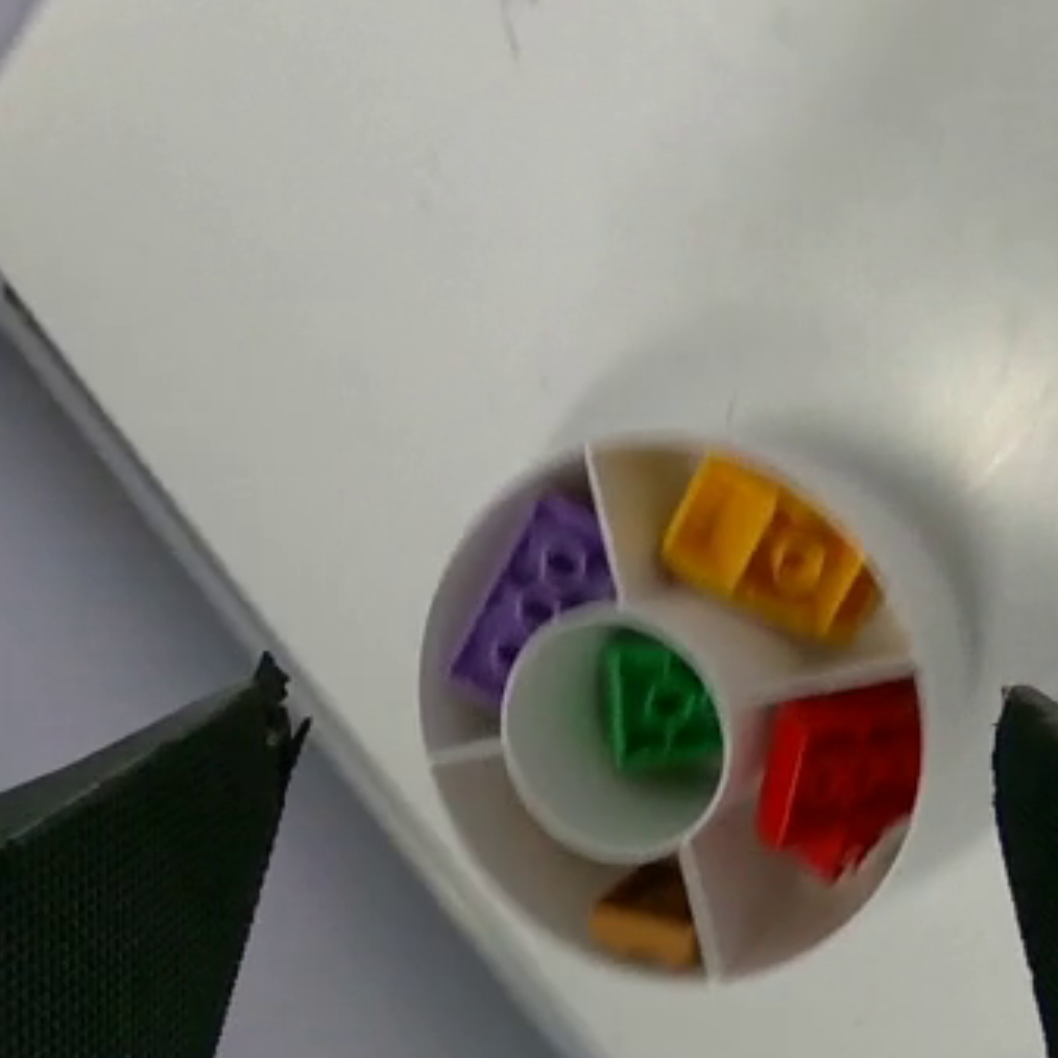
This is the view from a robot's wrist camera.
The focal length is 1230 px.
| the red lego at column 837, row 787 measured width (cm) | 4 |
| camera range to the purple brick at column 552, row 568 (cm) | 35 |
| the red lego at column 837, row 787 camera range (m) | 0.32 |
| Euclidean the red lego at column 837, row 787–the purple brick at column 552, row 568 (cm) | 10 |
